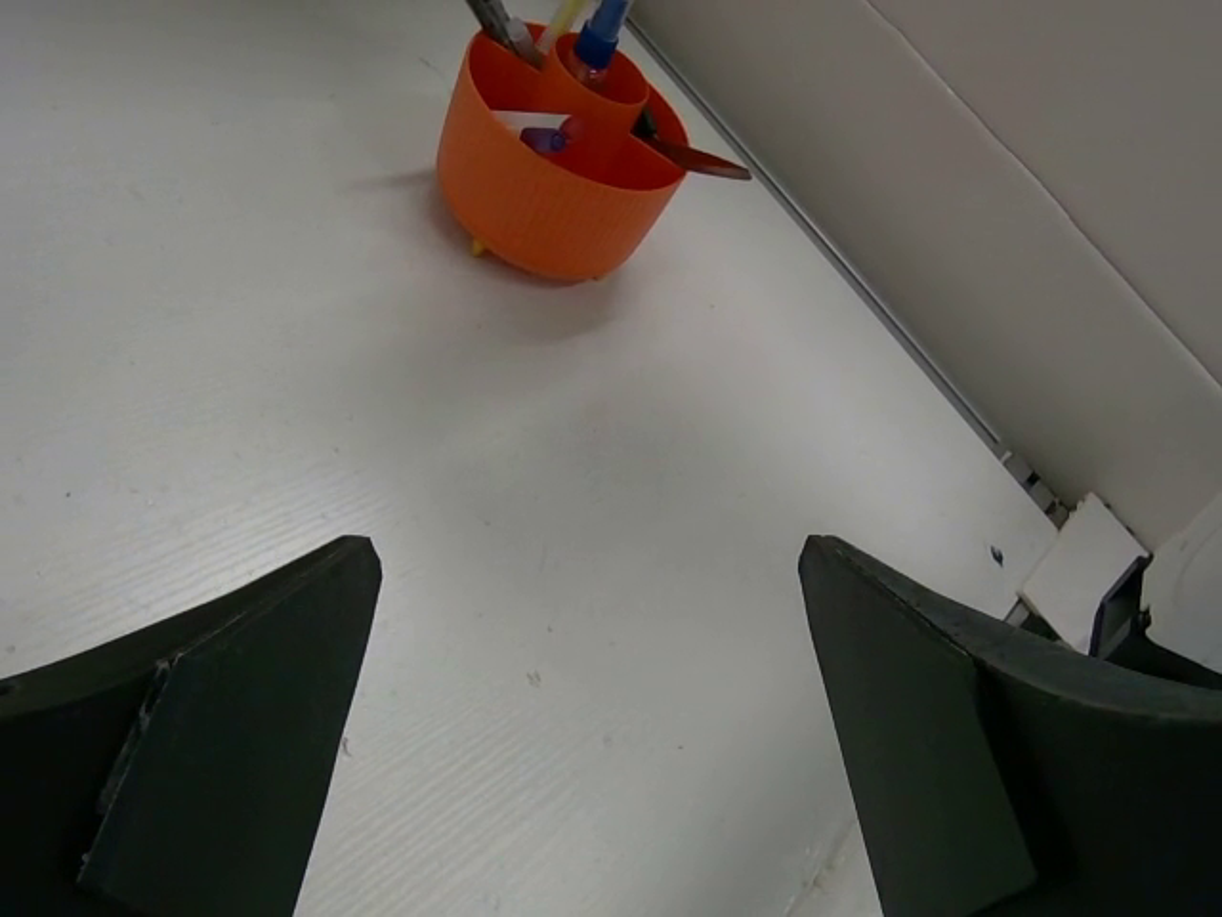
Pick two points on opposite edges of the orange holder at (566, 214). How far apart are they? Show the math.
Physical size ≈ 13.7 cm
Edges: (448, 119), (673, 194)
Apparent size = √((673 − 448)² + (194 − 119)²) = 237 px
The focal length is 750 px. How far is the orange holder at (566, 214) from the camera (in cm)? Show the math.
Depth = focal length × physical size ÷ apparent size = 750 × 13.7 ÷ 237 = 43.4 cm
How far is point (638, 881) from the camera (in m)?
0.33
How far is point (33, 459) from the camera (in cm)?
30.5
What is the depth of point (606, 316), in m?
0.51
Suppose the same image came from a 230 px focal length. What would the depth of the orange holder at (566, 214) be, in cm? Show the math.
Depth = focal length × physical size ÷ apparent size = 230 × 13.7 ÷ 237 = 13.3 cm
